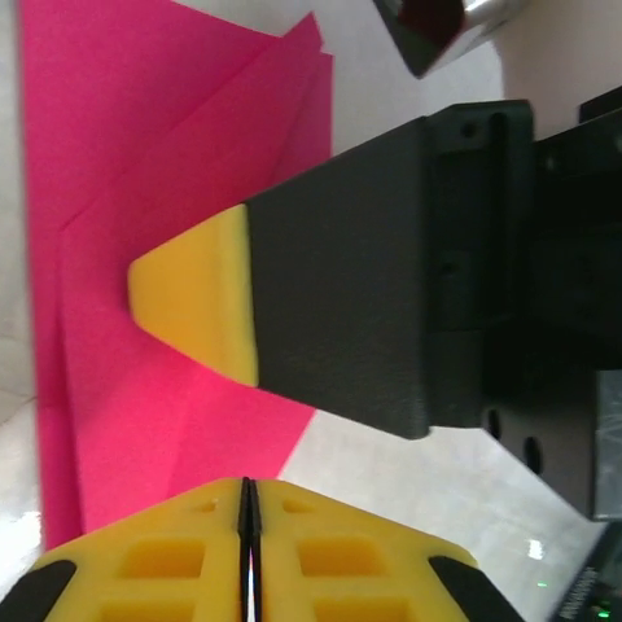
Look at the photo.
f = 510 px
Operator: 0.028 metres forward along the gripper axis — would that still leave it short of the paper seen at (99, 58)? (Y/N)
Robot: Y
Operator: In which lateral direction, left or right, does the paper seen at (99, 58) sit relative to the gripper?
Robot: That's left.
